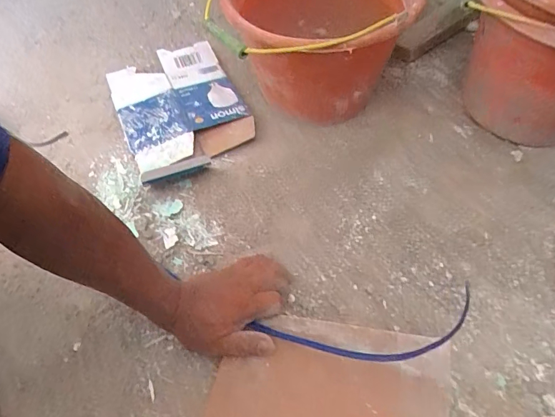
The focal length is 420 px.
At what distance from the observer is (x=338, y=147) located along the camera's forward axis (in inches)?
26.33

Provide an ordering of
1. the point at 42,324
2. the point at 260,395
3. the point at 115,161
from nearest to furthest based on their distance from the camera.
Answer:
the point at 260,395, the point at 42,324, the point at 115,161

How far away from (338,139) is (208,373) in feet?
1.323

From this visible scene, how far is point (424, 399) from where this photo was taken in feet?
1.290

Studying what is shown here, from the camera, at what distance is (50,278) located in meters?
0.546

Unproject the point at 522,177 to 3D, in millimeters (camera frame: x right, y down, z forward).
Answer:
(361, -46, 610)

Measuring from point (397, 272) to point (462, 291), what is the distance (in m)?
0.079

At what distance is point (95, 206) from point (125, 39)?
610 millimetres

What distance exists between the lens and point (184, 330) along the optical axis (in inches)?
17.80

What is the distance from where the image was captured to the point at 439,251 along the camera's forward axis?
0.548 m

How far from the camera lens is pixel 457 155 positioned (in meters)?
0.643

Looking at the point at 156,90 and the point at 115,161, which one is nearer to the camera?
the point at 115,161

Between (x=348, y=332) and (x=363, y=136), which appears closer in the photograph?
(x=348, y=332)

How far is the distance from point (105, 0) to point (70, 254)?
0.761 meters

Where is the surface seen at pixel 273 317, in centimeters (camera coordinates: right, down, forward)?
(-0.5, 12.3, 47.3)

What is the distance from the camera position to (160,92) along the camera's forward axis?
2.379 feet

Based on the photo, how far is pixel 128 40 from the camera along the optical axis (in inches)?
33.76

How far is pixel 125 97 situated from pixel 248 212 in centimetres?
31.6

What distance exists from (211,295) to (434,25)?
664mm

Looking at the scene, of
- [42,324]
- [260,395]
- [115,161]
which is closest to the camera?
[260,395]

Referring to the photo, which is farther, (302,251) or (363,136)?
(363,136)

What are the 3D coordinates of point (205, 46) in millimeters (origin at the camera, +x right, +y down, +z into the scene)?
(-138, -309, 803)

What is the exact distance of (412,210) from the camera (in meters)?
0.585
